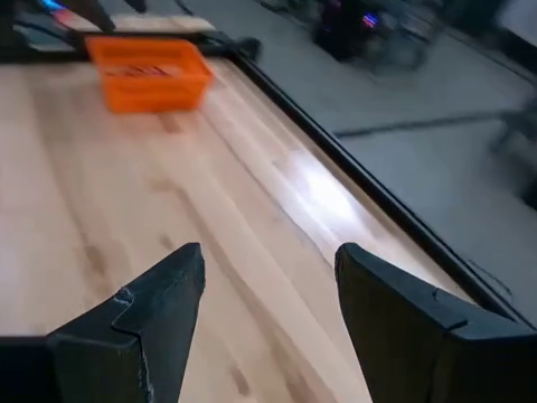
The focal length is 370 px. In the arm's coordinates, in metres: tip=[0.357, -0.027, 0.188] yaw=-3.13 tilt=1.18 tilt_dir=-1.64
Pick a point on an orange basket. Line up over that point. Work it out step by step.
Orange basket: pixel (142, 82)
Going straight down, the gripper lands: below the picture
Gap right in the picture ≈ -0.110 m
Gap up in the picture ≈ 0.370 m
Picture right, in the arm's axes = (cos(yaw), sin(yaw)) = (cos(-3.13), sin(-3.13)) = (-1.000, -0.012)
Picture up, in the arm's axes = (-sin(yaw), cos(yaw)) = (0.012, -1.000)
Move = gap right * picture right + gap up * picture up = -0.110 * (-1.000, -0.012) + 0.370 * (0.012, -1.000) = (0.114, -0.369) m
New position = tip + move = (0.357, -0.027) + (0.114, -0.369) = (0.471, -0.396) m
Distance to move = sqrt(0.114^2 + (-0.369)^2) = 0.386 m
Lined up before the move (within 0.02 m)? 0.386 >= 0.02, so no
